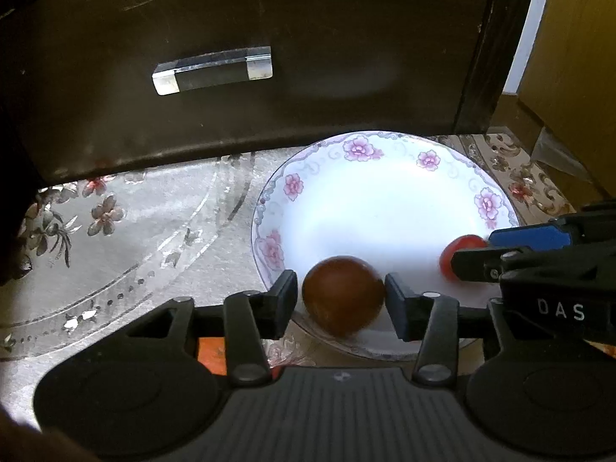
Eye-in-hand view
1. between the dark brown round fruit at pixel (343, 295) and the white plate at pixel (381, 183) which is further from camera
The white plate.
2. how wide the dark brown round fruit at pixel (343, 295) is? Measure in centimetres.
About 3.8 centimetres.
